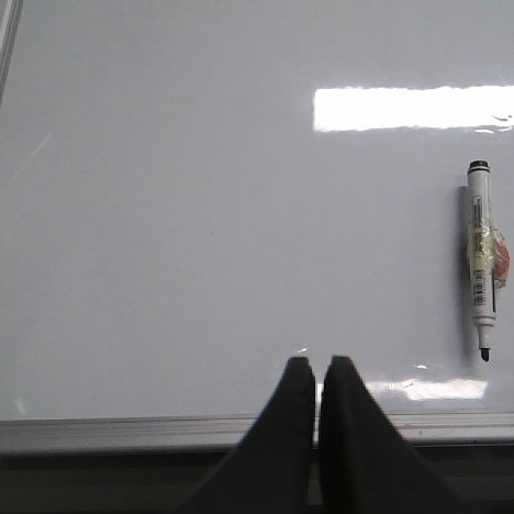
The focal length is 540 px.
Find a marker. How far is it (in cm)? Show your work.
Position in the image: (480, 236)
Edge pixels: (479, 160), (483, 359)
Size in pixels = sqrt((483 - 479)^2 + (359 - 160)^2) = 199 px
Real size: about 13.5 cm
Distance from the camera = focal length * real size / size in pixels = 540 * 13.5 / 199 = 36.6 cm
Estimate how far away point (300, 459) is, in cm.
7.6
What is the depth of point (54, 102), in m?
0.40
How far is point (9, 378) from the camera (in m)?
0.33
